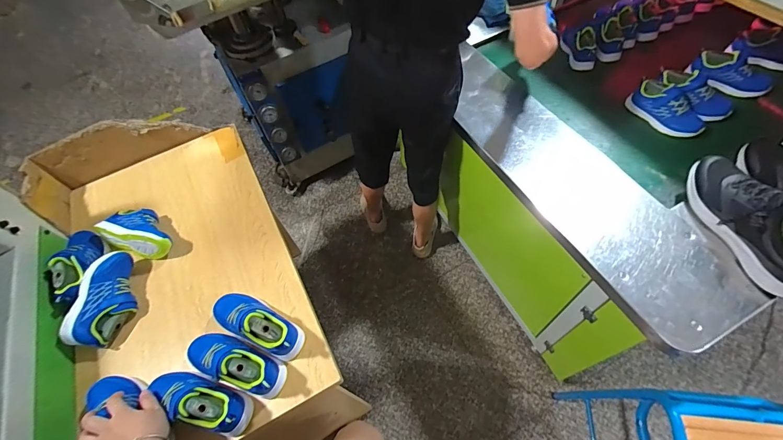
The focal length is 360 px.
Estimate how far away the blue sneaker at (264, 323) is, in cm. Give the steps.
Edge pixels: (216, 300), (302, 347)
True size across the line of sight ≈ 18.9 cm
Apparent size = √((302 − 216)² + (347 − 300)²) = 98 px
Distance = focal length × true size / apparent size = 360 × 18.9 / 98 = 69.4 cm
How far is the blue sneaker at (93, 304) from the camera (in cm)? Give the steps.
Edge pixels: (124, 251), (80, 346)
True size across the line of sight ≈ 22.0 cm
Apparent size = √((124 − 80)² + (346 − 251)²) = 105 px
Distance = focal length × true size / apparent size = 360 × 22.0 / 105 = 75.4 cm
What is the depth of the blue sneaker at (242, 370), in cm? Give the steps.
Edge pixels: (192, 341), (282, 387)
True size across the line of sight ≈ 18.5 cm
Apparent size = √((282 − 192)² + (387 − 341)²) = 101 px
Distance = focal length × true size / apparent size = 360 × 18.5 / 101 = 65.9 cm
